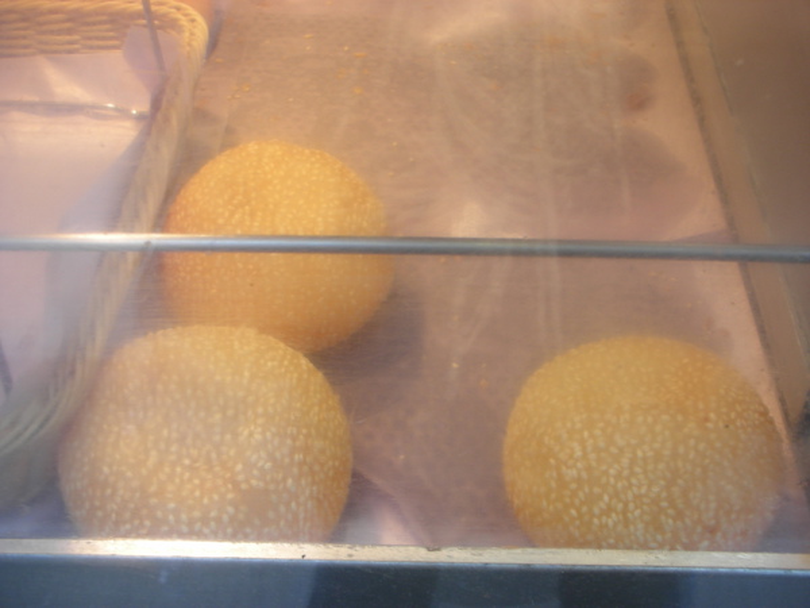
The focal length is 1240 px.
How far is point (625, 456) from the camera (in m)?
0.386
